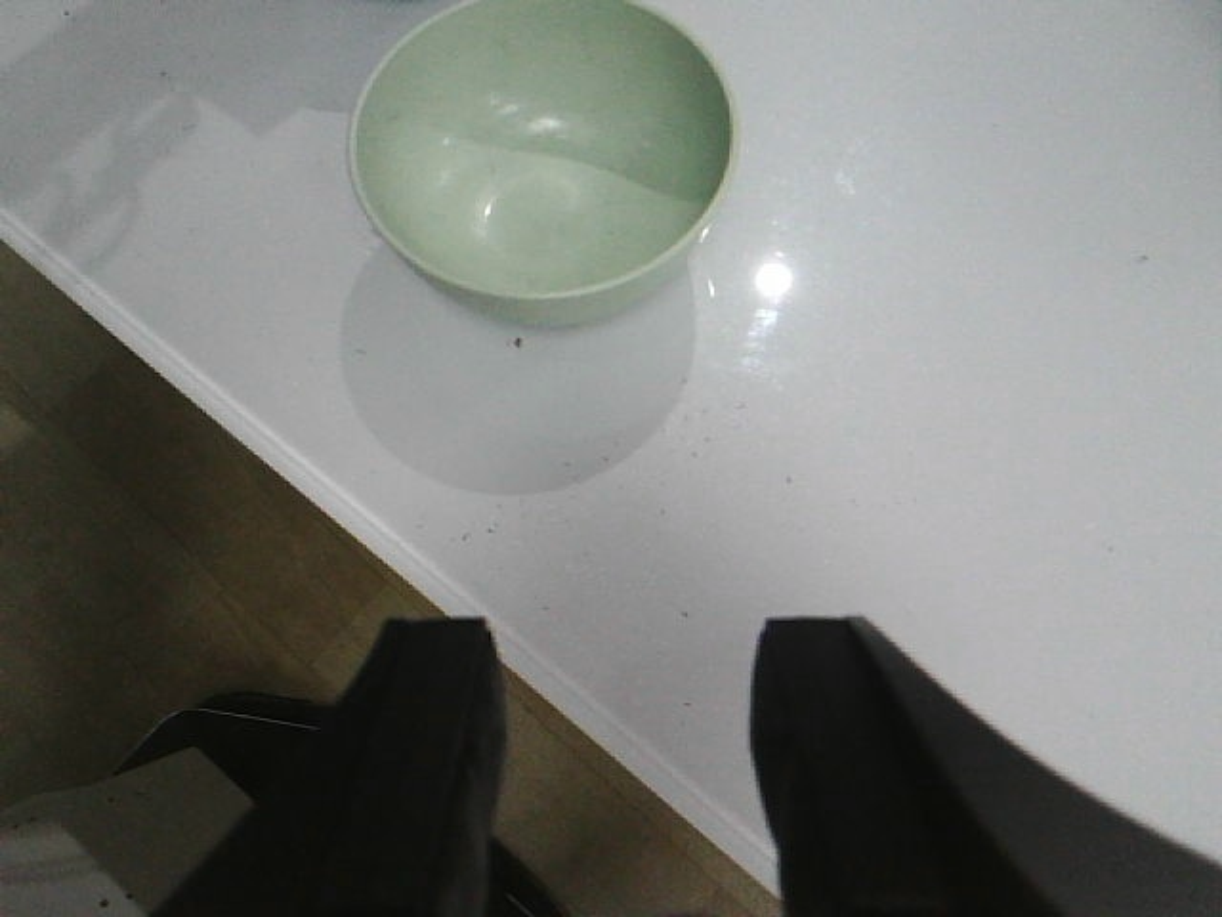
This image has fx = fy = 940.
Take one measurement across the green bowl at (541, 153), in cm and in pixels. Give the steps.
Real size ≈ 12.8 cm
Opposite edges: (350, 162), (730, 162)
Size in the image = 730 - 350 = 380 px
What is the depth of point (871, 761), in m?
0.086
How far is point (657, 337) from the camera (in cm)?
36.0
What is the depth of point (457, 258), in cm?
35.9
